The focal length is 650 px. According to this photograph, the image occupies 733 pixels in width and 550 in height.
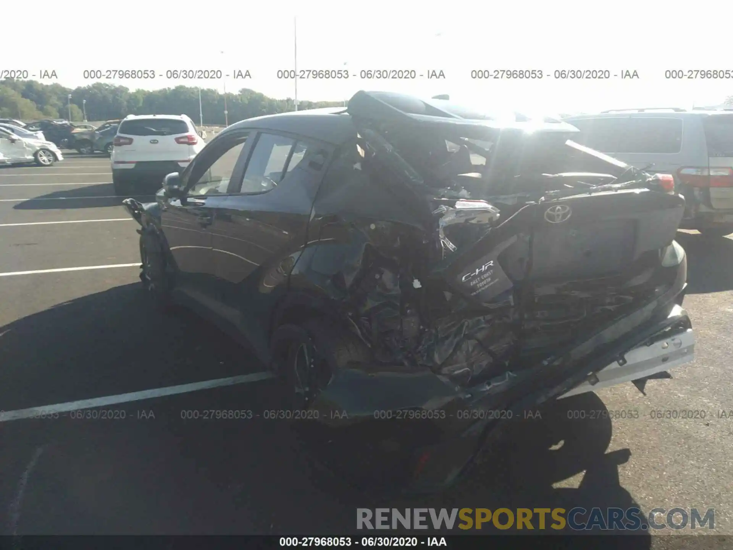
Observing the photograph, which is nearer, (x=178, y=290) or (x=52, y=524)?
(x=52, y=524)

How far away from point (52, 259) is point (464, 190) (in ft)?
22.1

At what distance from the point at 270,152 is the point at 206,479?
213 cm

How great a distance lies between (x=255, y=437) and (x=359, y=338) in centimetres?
114

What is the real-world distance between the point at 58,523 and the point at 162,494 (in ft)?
1.61

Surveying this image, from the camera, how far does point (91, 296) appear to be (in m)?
6.73

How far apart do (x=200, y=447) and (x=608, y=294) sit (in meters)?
2.46

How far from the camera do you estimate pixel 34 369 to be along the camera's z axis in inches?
192

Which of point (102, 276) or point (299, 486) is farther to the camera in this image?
point (102, 276)

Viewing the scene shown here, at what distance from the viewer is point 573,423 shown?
4.05 metres

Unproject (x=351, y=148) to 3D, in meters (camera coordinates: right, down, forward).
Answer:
(-0.08, -0.73, 3.72)

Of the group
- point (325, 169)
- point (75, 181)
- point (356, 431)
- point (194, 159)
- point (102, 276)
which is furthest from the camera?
point (75, 181)

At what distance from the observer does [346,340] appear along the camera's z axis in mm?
3277

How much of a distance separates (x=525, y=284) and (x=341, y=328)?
3.14 feet

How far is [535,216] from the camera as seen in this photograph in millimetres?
3105

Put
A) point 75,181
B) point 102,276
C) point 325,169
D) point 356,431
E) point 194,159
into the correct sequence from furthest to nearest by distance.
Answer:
point 75,181
point 102,276
point 194,159
point 325,169
point 356,431

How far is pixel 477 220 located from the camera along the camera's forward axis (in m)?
3.09

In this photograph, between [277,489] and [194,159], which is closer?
[277,489]

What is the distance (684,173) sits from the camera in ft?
28.2

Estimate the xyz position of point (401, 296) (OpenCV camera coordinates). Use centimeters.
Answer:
(17, 10, 316)

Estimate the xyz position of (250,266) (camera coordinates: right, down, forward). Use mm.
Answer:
(-764, -54, 4238)

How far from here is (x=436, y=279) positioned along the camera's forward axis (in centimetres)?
303

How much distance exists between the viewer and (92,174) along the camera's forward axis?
2139 cm
